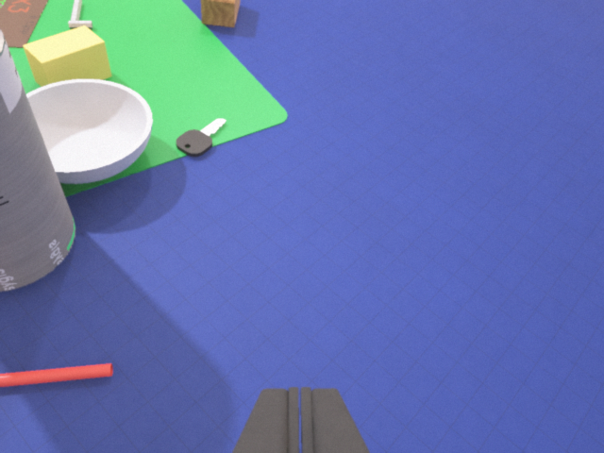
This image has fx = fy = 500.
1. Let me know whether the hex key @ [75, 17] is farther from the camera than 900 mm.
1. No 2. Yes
1
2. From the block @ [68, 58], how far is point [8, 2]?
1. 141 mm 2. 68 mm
1
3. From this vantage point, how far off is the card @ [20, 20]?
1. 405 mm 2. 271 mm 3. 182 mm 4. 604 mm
1
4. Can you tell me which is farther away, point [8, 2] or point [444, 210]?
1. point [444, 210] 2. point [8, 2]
2
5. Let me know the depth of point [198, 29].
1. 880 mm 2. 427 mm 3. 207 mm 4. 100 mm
2
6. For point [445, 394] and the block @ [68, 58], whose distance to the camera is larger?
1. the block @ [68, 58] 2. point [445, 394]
1
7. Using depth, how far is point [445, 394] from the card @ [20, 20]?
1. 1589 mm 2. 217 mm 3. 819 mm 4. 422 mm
4
